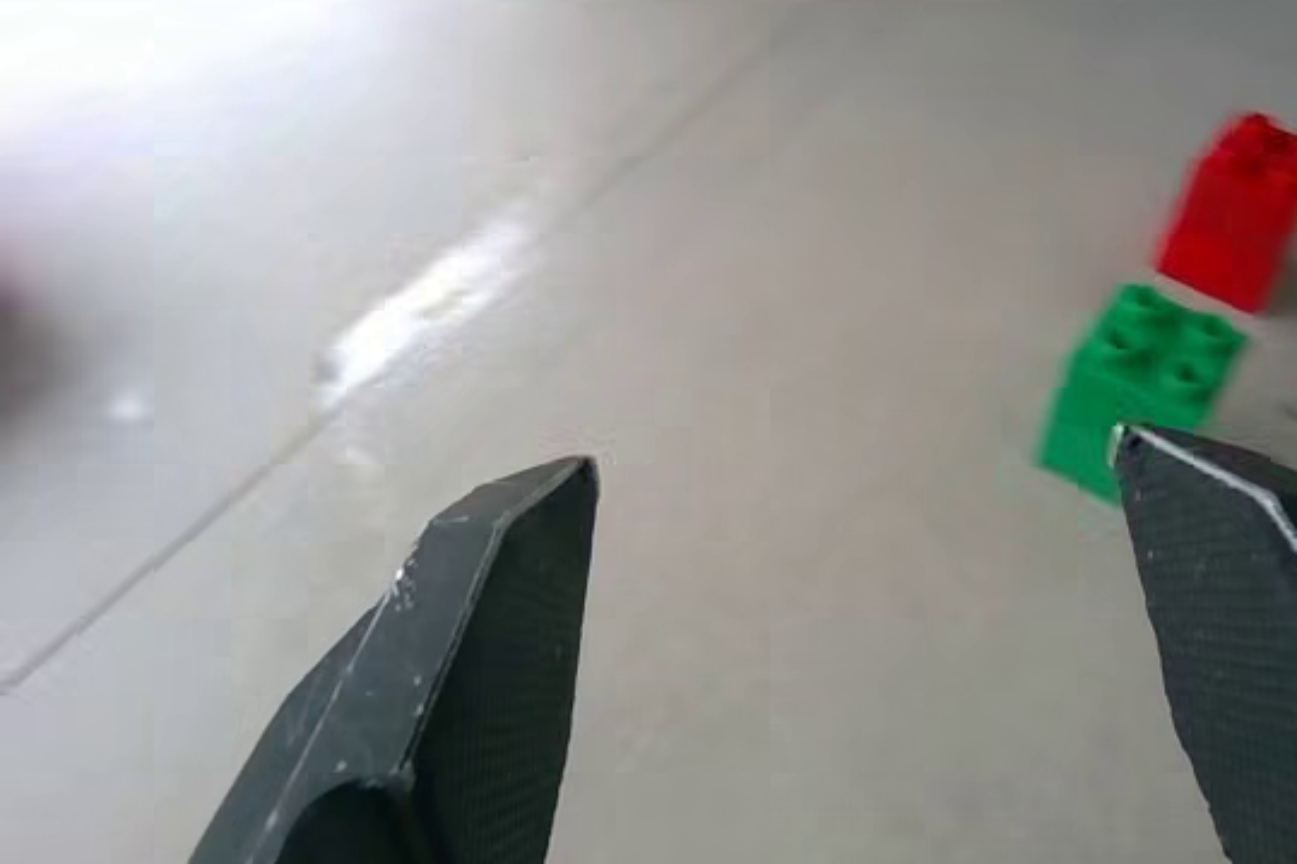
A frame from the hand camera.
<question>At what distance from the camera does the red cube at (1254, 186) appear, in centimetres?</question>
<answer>23.4 cm</answer>
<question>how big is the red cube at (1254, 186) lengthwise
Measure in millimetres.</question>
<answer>44 mm</answer>
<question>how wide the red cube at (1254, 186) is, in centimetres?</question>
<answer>2.9 cm</answer>
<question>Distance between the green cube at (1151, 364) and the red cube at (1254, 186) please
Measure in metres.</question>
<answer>0.070 m</answer>
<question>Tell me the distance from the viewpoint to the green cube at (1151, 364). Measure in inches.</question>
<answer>7.9 in</answer>
